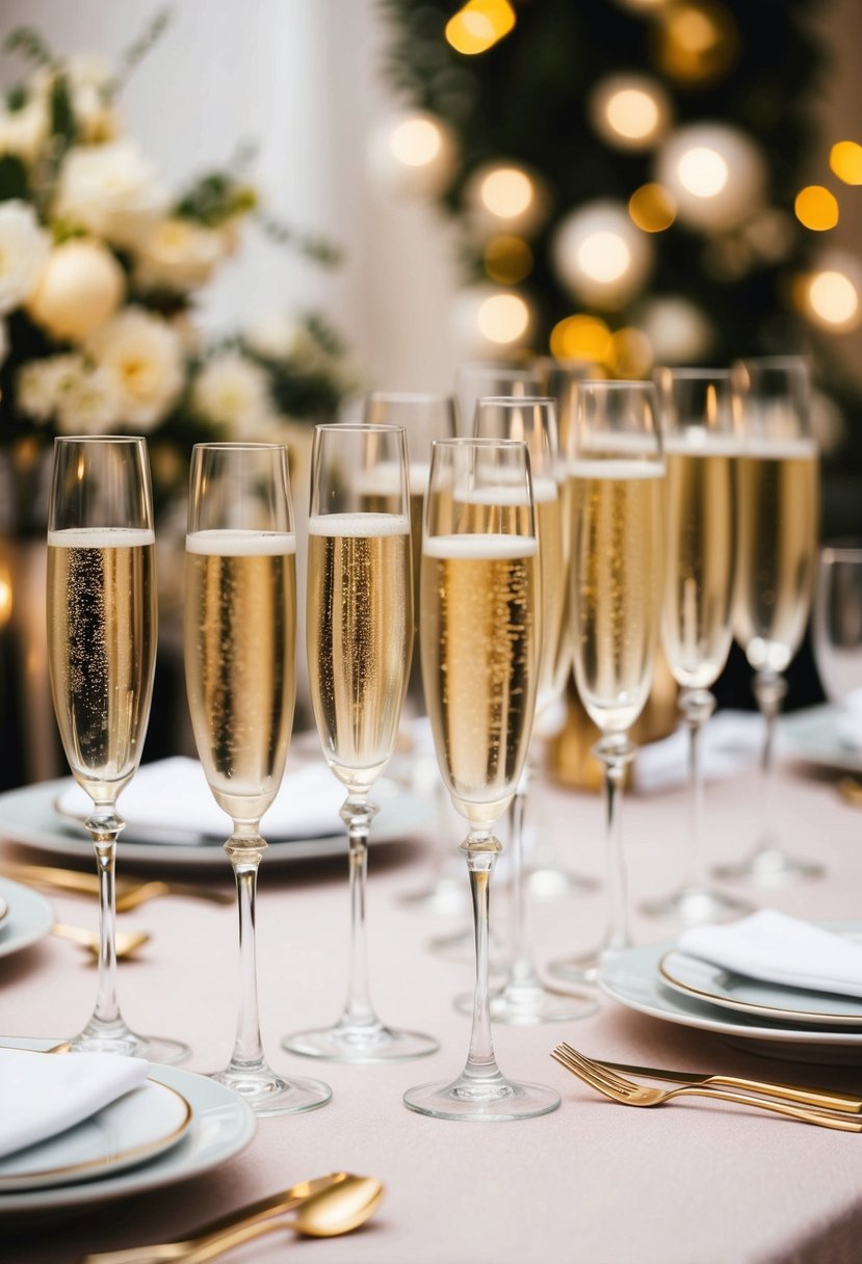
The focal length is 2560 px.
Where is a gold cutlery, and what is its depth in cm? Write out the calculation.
Location: (92, 940)
Edges: (51, 931), (148, 942)
Size in pixels = √((148 − 51)² + (942 − 931)²) = 98 px
Physical size ≈ 4.0 cm
Depth = focal length × physical size ÷ size in pixels = 2560 × 4.0 ÷ 98 = 104.5 cm
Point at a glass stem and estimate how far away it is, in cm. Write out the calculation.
Location: (480, 911)
Edges: (480, 832), (480, 1080)
Size in pixels = 1080 − 832 = 248 px
Physical size ≈ 8.7 cm
Depth = focal length × physical size ÷ size in pixels = 2560 × 8.7 ÷ 248 = 89.8 cm
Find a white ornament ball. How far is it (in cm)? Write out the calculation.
Location: (711, 176)
Edges: (674, 132), (749, 216)
Size in pixels = √((749 − 674)² + (216 − 132)²) = 113 px
Physical size ≈ 10.6 cm
Depth = focal length × physical size ÷ size in pixels = 2560 × 10.6 ÷ 113 = 240.1 cm
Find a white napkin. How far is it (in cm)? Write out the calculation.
Location: (199, 811)
Edges: (59, 800), (340, 806)
Size in pixels = √((340 − 59)² + (806 − 800)²) = 281 px
Physical size ≈ 13.0 cm
Depth = focal length × physical size ÷ size in pixels = 2560 × 13.0 ÷ 281 = 118.4 cm
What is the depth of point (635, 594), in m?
1.043
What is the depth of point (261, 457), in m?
0.886
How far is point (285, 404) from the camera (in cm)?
188.9
